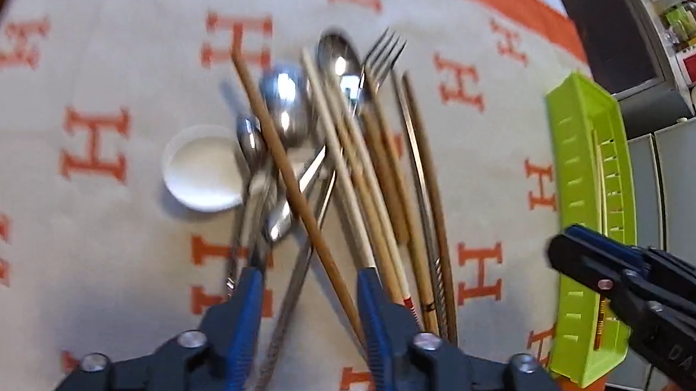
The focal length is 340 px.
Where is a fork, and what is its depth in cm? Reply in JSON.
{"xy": [379, 59], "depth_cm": 22.3}
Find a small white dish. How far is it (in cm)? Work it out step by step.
Pixel: (203, 167)
Endpoints: (194, 125), (208, 213)
Size in the image = √((208 - 194)² + (213 - 125)²) = 89 px
True size ≈ 4.6 cm
Distance from the camera = focal length · true size / size in the image = 340 · 4.6 / 89 = 17.6 cm
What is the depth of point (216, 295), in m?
0.17
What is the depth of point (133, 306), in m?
0.16
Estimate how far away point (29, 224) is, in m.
0.15
